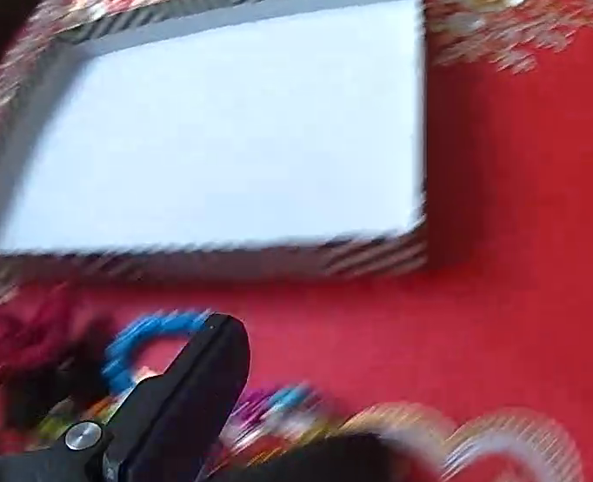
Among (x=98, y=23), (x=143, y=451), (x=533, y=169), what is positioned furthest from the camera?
(x=98, y=23)

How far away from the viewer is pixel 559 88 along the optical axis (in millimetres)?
272

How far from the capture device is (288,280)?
0.865 ft

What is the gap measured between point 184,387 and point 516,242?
0.186 m

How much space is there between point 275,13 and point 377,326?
0.260 m

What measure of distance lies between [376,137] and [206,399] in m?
0.216

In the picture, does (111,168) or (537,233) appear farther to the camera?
(111,168)

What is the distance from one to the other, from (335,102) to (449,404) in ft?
0.620

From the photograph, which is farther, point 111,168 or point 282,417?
point 111,168

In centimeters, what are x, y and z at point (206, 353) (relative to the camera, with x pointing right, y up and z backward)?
(-1.9, -2.2, -10.6)

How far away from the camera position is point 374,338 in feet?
0.768

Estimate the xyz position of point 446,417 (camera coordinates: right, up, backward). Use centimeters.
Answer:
(5.7, -7.3, -20.5)

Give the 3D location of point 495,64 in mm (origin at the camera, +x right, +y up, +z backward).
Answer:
(119, 108, -298)

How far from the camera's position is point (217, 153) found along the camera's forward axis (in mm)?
325

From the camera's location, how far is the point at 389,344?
23.0cm

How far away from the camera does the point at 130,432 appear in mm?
84

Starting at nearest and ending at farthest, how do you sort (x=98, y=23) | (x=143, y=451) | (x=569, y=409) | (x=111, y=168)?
1. (x=143, y=451)
2. (x=569, y=409)
3. (x=111, y=168)
4. (x=98, y=23)

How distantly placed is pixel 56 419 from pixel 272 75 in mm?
250

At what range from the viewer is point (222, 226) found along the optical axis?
292 millimetres

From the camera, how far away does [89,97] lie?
0.414 meters

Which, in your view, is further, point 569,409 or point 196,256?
point 196,256

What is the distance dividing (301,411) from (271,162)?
0.142m

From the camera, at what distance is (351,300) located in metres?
0.247
